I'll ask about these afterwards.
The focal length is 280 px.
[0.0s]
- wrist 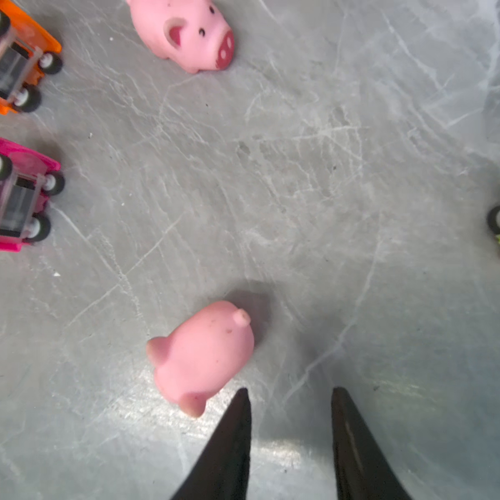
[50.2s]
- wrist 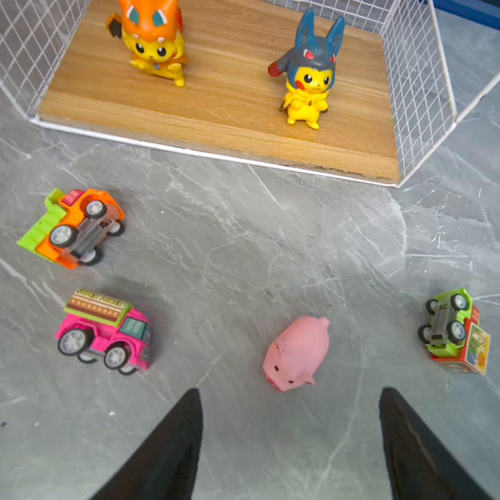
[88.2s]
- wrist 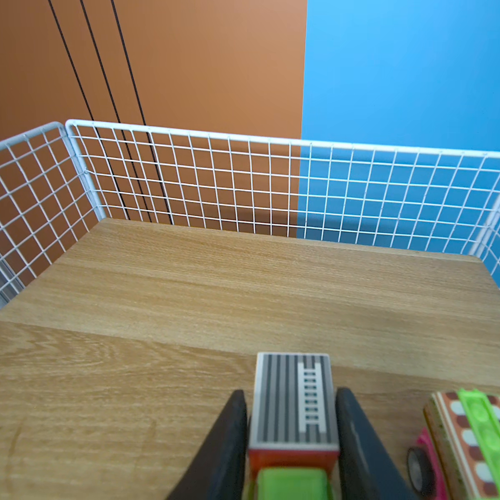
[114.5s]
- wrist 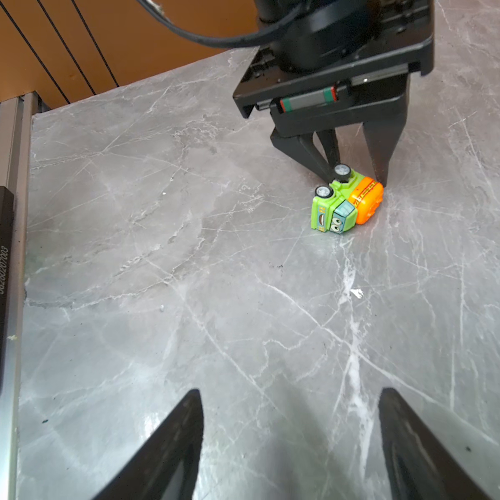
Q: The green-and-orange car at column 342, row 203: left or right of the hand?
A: Right.
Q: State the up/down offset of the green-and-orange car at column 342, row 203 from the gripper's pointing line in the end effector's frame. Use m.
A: 0.023 meters up.
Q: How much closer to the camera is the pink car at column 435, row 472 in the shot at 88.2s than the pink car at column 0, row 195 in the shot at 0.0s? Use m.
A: 0.032 meters.
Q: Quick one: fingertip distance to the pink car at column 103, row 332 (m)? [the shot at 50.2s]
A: Roughly 0.117 meters.
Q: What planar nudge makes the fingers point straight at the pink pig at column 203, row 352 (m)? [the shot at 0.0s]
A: 0.033 meters left and 0.002 meters up.
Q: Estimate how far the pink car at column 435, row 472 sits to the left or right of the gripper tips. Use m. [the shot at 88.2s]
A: 0.048 meters right.
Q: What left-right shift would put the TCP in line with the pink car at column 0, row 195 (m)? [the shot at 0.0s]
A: 0.127 meters left.
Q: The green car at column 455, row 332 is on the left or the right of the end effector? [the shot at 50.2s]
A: Right.
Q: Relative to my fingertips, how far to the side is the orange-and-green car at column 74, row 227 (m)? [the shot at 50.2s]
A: 0.125 meters left.
